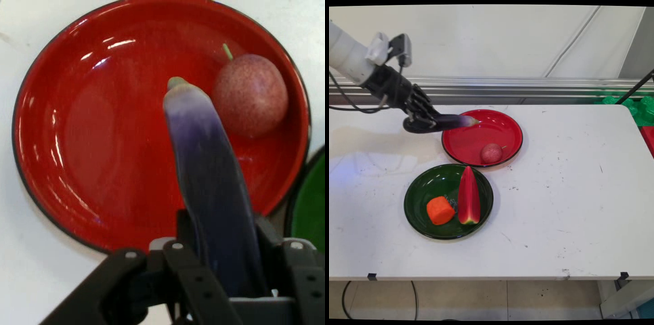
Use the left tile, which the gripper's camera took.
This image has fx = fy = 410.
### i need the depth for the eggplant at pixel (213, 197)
Relative to the camera, the eggplant at pixel (213, 197) sits at a depth of 171 millimeters.

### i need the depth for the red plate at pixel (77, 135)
Relative to the camera, the red plate at pixel (77, 135) sits at a depth of 364 millimeters.

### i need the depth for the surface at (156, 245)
Relative to the camera, the surface at (156, 245) sits at a depth of 152 millimeters.

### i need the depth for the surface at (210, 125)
Relative to the camera, the surface at (210, 125) sits at a depth of 188 millimeters.

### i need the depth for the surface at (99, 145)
Relative to the camera, the surface at (99, 145) sits at a depth of 361 millimeters.

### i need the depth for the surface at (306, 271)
Relative to the camera, the surface at (306, 271) sits at a depth of 114 millimeters.

